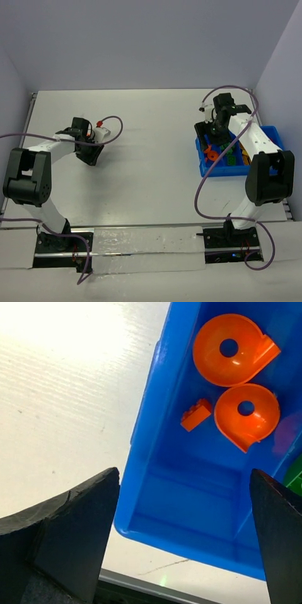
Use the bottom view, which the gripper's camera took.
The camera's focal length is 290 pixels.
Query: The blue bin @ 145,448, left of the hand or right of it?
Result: Left
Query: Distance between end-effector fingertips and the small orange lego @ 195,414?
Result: 81 mm
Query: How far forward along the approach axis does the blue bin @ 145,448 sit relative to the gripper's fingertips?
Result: 19 mm
